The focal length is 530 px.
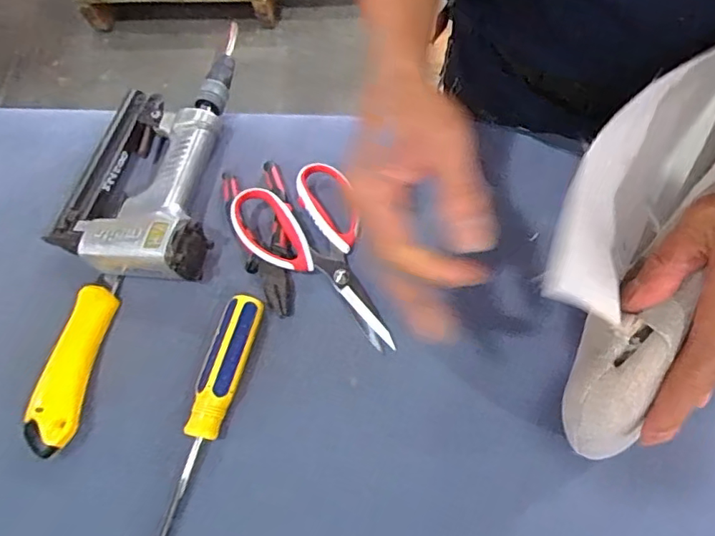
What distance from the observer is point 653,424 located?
0.847 ft

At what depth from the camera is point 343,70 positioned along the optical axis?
5.340ft

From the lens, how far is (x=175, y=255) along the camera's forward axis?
1.515ft

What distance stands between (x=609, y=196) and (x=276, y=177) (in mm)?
330

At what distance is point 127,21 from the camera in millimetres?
1690

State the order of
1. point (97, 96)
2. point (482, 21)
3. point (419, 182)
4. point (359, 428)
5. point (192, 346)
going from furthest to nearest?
1. point (97, 96)
2. point (192, 346)
3. point (359, 428)
4. point (482, 21)
5. point (419, 182)

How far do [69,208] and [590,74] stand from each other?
450mm

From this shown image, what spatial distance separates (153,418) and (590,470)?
0.345 m

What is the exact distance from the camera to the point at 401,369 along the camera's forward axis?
44.3cm

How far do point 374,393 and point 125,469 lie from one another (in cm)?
19.5

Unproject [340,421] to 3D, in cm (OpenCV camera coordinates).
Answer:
(-1.1, 12.5, 43.9)

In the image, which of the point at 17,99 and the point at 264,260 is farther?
the point at 17,99

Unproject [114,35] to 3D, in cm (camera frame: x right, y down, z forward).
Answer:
(-68.9, -67.9, 168.2)

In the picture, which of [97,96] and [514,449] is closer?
[514,449]

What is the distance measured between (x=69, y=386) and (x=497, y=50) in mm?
426

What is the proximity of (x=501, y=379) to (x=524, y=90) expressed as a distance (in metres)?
0.252

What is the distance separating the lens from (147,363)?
47.7 centimetres

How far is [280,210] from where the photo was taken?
1.618 feet

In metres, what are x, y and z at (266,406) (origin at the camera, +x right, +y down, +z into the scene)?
(-0.069, 0.112, 0.447)

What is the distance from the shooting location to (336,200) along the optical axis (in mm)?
513

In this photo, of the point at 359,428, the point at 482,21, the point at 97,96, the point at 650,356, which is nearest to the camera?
the point at 650,356

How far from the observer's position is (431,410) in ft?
1.400

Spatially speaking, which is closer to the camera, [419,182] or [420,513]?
[419,182]
